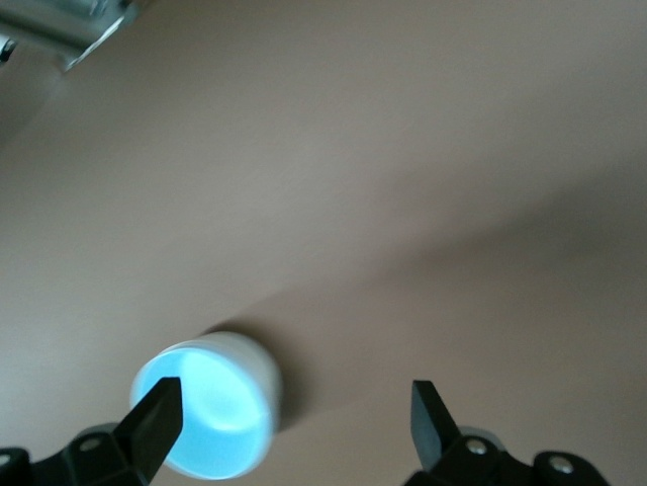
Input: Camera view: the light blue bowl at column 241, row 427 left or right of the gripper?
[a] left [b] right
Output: a
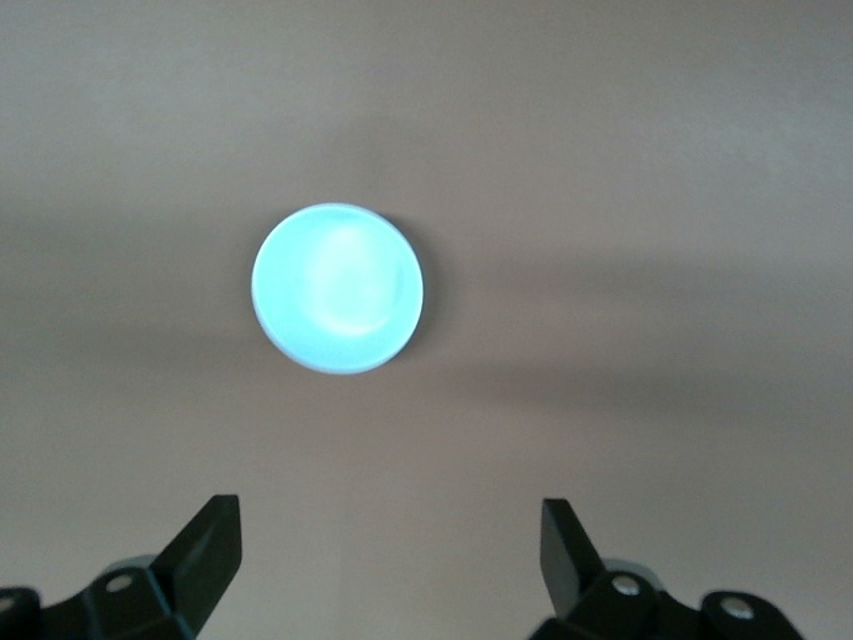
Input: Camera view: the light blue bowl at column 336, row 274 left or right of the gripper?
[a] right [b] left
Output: b
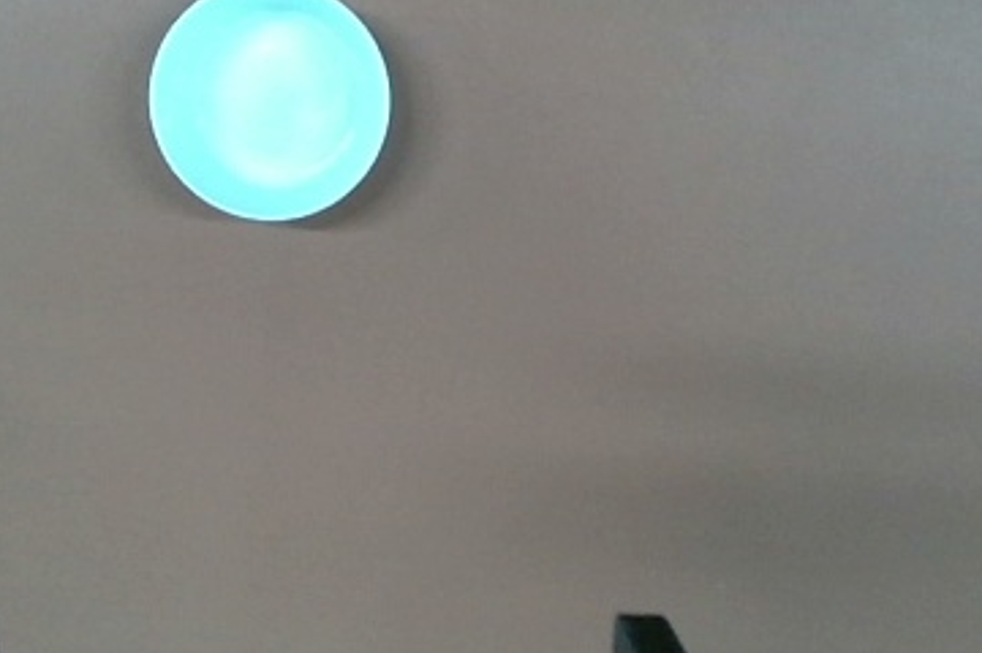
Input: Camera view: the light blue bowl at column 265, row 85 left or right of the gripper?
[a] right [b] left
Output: b
